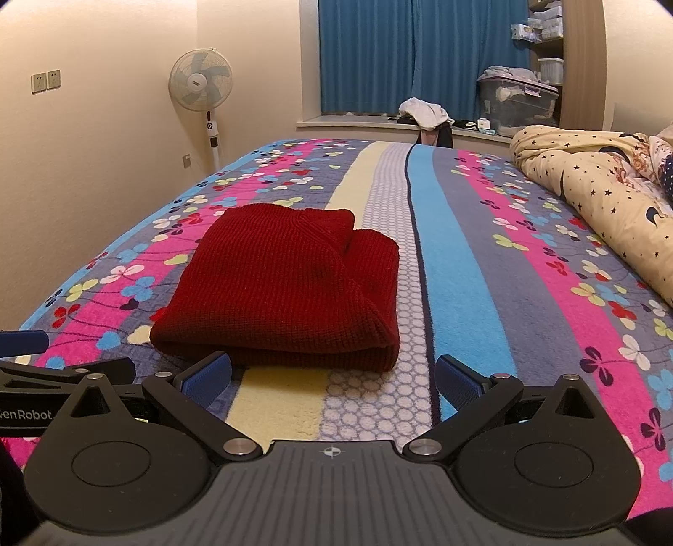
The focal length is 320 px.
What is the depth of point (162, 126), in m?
1.591
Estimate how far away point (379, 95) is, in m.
2.255
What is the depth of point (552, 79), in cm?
155.2
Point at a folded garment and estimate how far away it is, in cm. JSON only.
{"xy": [282, 289], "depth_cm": 30.9}
